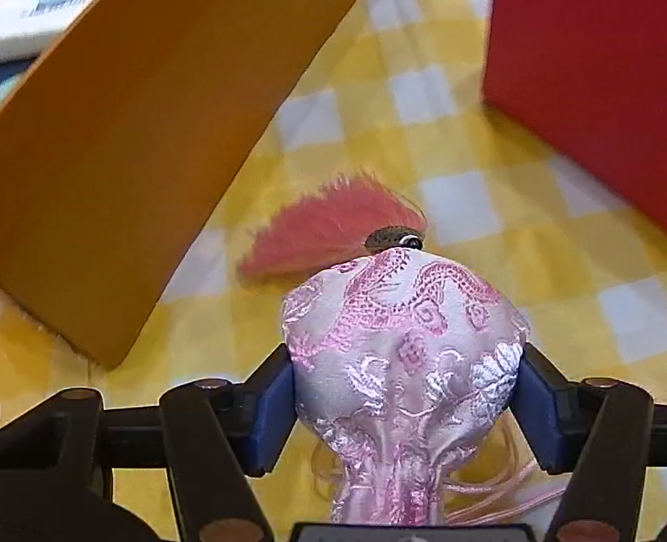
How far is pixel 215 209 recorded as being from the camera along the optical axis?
0.243 meters

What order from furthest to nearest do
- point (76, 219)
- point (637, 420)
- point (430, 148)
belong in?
point (430, 148) → point (76, 219) → point (637, 420)

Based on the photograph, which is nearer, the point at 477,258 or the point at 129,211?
the point at 129,211

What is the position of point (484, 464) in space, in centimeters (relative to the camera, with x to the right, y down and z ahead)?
(4.7, 6.3, 18.5)

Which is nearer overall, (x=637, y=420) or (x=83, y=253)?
(x=637, y=420)

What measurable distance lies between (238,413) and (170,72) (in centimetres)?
12.5

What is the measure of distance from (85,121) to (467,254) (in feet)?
0.455

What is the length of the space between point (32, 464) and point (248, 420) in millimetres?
38

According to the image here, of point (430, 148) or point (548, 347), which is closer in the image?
point (548, 347)

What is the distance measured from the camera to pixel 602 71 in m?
0.180

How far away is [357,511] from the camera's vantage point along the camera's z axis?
114 millimetres

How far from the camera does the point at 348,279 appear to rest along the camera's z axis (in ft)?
0.447

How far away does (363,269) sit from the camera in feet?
0.451

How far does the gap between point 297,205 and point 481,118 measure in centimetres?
8.6

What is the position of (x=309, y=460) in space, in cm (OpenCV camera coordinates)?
(-0.9, 6.2, 19.2)

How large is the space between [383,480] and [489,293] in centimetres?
4.8

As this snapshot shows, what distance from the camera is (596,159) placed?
0.215m

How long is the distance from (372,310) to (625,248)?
0.132 metres

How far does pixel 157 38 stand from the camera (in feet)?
0.567

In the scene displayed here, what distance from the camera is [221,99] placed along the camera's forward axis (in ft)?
0.714

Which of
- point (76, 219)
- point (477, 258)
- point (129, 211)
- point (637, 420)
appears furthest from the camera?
point (477, 258)

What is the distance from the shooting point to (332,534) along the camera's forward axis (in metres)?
0.062

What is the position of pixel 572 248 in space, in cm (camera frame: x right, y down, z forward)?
(8.8, -0.7, 21.4)
